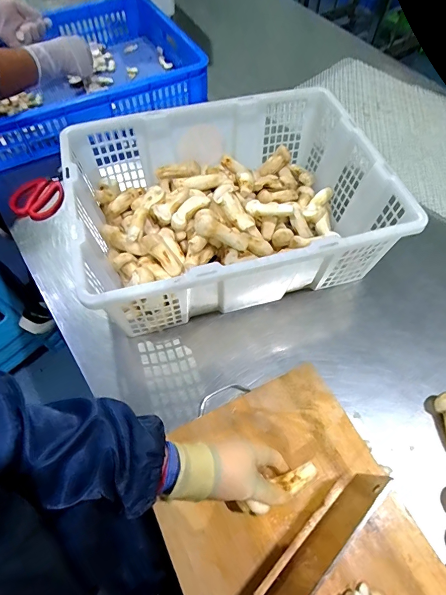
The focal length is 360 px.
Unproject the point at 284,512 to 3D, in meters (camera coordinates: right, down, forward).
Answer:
(0.074, 0.260, 0.440)

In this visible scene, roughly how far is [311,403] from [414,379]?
0.170 meters

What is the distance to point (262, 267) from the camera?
45.8cm

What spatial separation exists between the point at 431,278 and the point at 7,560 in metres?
0.682

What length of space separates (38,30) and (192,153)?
526 millimetres

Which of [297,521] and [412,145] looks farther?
[412,145]

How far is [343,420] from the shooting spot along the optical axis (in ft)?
1.632

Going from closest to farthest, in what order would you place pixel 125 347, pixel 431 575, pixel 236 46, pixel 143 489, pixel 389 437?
pixel 143 489
pixel 431 575
pixel 389 437
pixel 125 347
pixel 236 46

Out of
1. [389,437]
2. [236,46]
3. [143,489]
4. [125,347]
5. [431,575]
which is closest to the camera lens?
[143,489]

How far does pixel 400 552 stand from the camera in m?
0.421

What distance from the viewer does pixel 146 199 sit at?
0.600 metres

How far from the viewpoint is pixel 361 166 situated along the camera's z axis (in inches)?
23.42

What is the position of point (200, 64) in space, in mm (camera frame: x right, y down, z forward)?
(-49, -500, 781)

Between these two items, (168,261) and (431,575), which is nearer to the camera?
(431,575)

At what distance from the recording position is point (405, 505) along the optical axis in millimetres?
462

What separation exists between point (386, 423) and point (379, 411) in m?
0.019

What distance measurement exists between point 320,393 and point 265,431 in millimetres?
97

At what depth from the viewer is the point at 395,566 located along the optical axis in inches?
16.37

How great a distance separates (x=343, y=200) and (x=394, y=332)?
0.820 ft

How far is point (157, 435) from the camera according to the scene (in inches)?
14.07

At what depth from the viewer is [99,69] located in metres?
0.893

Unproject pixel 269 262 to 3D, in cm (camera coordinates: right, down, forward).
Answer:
(5.8, -4.4, 45.4)

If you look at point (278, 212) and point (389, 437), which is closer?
point (389, 437)
